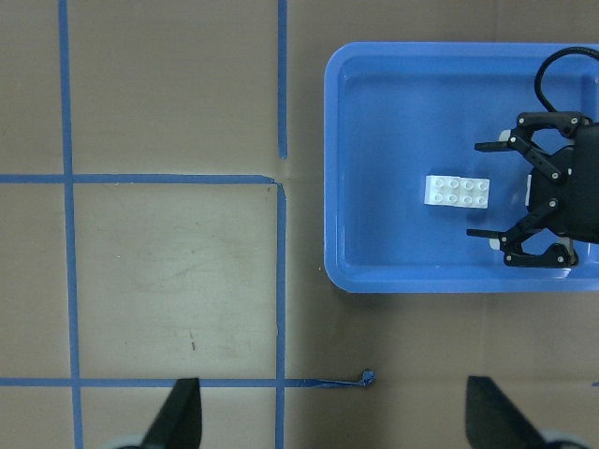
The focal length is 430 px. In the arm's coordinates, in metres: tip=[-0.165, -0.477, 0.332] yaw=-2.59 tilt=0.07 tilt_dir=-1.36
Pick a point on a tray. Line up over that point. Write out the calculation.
Tray: pixel (410, 105)
Going straight down, the gripper lands at: (308, 262)
Gap right in the image ≈ 0.118 m
Gap up in the image ≈ 0.176 m
Image right, in the arm's axes = (cos(yaw), sin(yaw)) = (cos(-2.59), sin(-2.59)) = (-0.852, -0.524)
Image up, in the arm's axes = (-sin(yaw), cos(yaw)) = (0.524, -0.852)
Move = gap right × image right + gap up × image up = 0.118 × (-0.852, -0.524) + 0.176 × (0.524, -0.852) = (-0.008, -0.212) m
Target = tip + move = (-0.165, -0.477) + (-0.008, -0.212) = (-0.173, -0.689) m
Distance to move = √((-0.008)² + (-0.212)²) = 0.212 m
Already lined up (within 0.02 m)? 0.212 ≥ 0.02, so no
